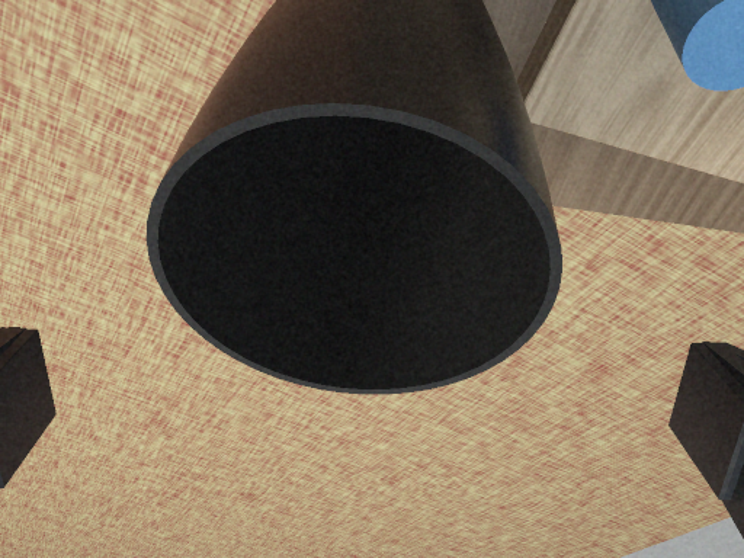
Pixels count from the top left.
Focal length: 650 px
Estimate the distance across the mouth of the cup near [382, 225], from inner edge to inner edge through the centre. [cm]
7.9

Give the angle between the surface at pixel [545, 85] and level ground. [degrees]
1

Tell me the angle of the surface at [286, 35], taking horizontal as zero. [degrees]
86

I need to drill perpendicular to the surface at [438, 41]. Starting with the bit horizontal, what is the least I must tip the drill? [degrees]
4

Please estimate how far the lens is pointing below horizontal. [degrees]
43

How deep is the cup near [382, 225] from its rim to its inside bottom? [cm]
11.5

